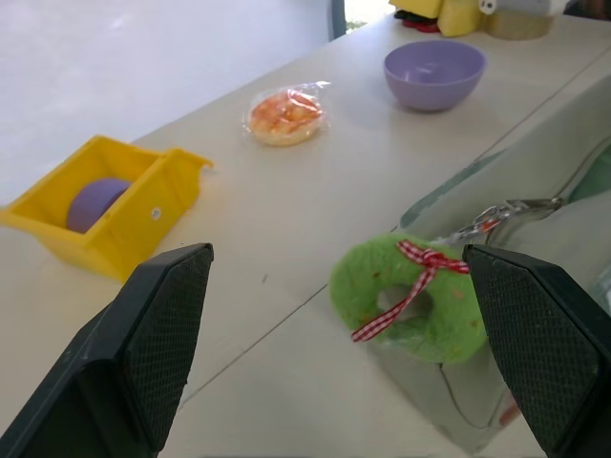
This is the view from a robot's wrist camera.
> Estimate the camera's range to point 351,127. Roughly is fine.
52cm
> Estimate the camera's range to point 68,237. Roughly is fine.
33cm
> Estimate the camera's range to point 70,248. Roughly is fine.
35cm
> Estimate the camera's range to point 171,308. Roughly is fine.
7cm
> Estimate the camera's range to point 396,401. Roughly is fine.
26cm
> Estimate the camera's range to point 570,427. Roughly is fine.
6cm
